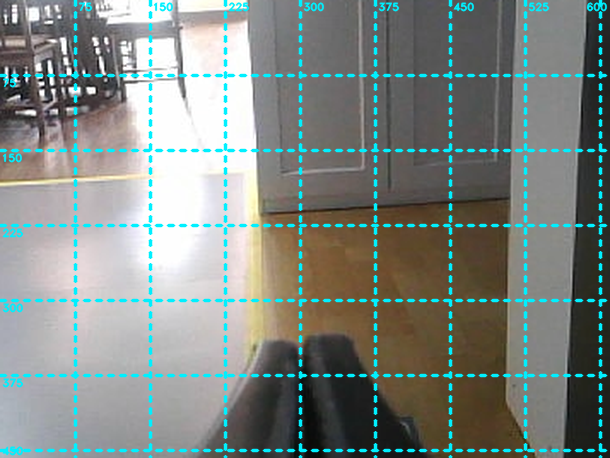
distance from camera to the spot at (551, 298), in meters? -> 1.35 m
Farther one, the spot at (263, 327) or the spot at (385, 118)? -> the spot at (385, 118)
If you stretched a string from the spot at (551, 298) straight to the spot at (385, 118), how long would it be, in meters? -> 1.25 m
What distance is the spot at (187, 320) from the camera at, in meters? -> 2.24 m
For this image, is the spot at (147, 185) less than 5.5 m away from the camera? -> yes
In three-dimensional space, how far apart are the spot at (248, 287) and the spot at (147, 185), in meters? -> 0.96 m
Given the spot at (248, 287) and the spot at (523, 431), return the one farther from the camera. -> the spot at (248, 287)
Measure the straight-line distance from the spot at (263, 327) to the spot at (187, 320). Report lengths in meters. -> 0.32 m
